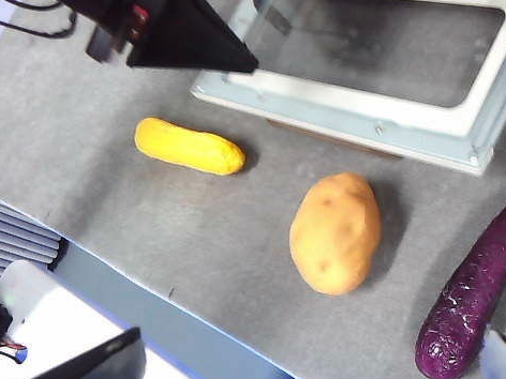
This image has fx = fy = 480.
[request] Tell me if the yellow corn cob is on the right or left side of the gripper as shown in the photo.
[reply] left
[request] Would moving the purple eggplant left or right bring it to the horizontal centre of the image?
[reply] left
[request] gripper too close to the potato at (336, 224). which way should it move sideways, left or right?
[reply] left
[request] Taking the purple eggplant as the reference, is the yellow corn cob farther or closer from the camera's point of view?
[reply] farther
